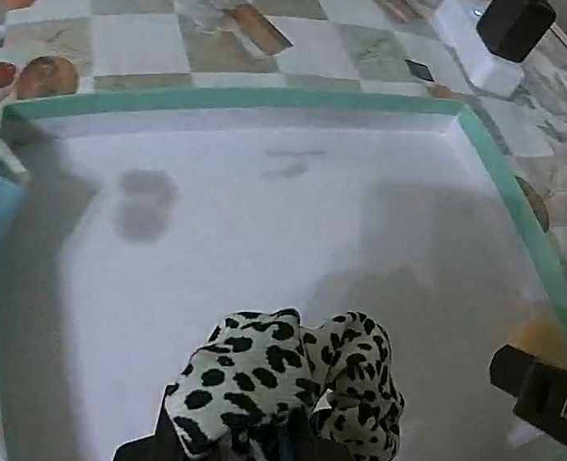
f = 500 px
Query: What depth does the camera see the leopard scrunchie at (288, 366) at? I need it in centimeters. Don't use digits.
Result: eleven centimetres
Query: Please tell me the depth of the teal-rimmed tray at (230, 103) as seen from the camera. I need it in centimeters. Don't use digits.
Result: twenty-seven centimetres
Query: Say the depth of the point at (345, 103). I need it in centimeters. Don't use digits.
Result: thirty centimetres
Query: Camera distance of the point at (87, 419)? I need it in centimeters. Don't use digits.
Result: eighteen centimetres
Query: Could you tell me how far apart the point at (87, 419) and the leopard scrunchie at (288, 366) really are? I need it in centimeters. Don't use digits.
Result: eleven centimetres
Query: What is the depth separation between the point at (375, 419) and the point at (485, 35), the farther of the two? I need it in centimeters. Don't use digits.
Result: twenty-eight centimetres
